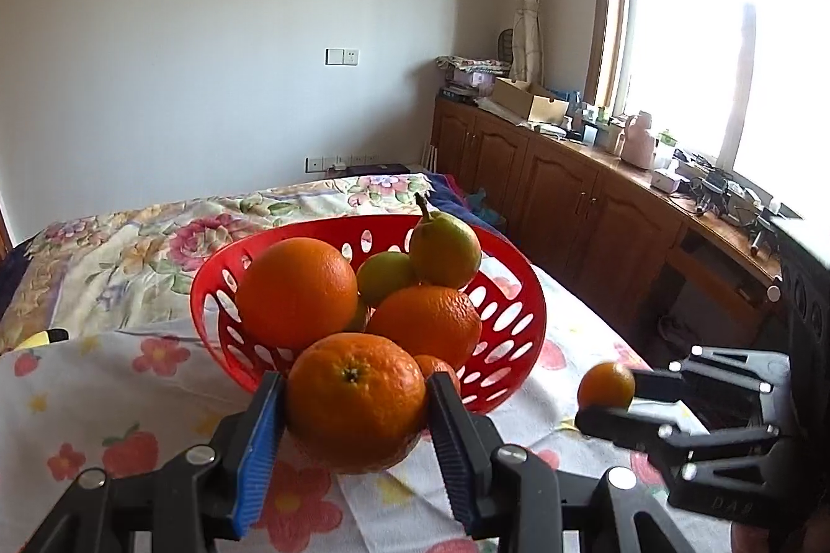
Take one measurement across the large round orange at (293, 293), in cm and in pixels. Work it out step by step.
Actual size ~ 8.2 cm
Edge pixels: (241, 318), (351, 267)
Apparent size = sqrt((351 - 241)**2 + (318 - 267)**2) = 121 px
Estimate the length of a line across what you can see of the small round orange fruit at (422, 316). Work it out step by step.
Actual size ~ 7.4 cm
Edge pixels: (386, 298), (476, 344)
Apparent size = sqrt((476 - 386)**2 + (344 - 298)**2) = 101 px
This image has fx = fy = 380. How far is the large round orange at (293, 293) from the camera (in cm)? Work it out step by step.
Depth = focal length * actual size / apparent size = 380 * 8.2 / 121 = 25.8 cm
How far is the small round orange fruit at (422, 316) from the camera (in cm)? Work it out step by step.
Depth = focal length * actual size / apparent size = 380 * 7.4 / 101 = 27.8 cm
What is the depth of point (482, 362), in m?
0.28
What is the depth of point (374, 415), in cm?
9.9
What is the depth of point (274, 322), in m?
0.24
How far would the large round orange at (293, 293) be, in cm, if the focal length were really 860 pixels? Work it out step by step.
Depth = focal length * actual size / apparent size = 860 * 8.2 / 121 = 58.3 cm
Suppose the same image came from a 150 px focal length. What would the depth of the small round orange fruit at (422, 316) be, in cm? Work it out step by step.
Depth = focal length * actual size / apparent size = 150 * 7.4 / 101 = 11.0 cm
